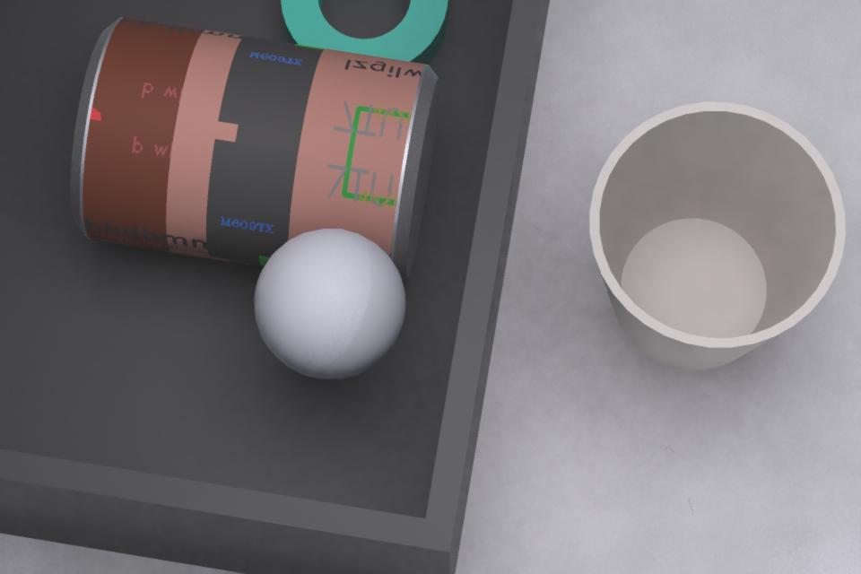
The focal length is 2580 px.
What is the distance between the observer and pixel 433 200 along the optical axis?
0.884m

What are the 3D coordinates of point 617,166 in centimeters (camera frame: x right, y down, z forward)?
(5.8, -3.8, 80.5)

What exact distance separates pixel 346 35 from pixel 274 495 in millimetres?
218

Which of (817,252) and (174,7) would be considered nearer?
(817,252)

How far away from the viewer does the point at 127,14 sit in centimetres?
90.2

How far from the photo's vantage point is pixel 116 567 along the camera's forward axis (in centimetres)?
85.6

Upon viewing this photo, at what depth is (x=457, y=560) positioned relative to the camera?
85.6 centimetres

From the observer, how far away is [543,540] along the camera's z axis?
33.75 inches

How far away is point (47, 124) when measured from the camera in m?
0.892

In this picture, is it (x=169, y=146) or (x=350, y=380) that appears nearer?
(x=169, y=146)

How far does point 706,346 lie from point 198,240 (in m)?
0.168

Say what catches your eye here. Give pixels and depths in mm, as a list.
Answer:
- cup [714, 232]: 879 mm

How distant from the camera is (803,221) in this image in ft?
2.717

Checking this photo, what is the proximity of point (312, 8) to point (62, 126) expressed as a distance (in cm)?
9.6

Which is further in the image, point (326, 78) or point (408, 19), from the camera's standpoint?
point (408, 19)

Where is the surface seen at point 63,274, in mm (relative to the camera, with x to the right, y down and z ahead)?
(-125, -4, 878)

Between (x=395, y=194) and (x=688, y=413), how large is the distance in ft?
0.438

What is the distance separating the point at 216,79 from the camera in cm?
81.9
